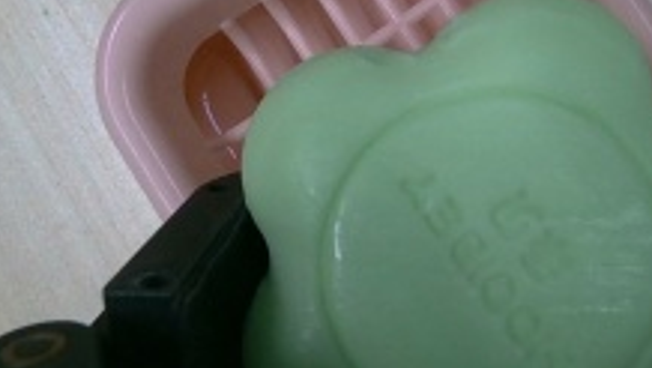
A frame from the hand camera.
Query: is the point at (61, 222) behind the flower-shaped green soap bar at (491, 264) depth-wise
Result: yes
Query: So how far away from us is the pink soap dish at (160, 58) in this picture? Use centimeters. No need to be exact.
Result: 11 cm from the camera.
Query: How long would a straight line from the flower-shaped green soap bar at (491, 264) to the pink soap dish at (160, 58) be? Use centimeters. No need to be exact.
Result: Looks like 7 cm.
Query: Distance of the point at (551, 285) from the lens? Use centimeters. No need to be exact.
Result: 7 cm or so.
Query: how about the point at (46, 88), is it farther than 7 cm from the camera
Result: yes
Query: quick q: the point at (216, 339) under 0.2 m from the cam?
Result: yes
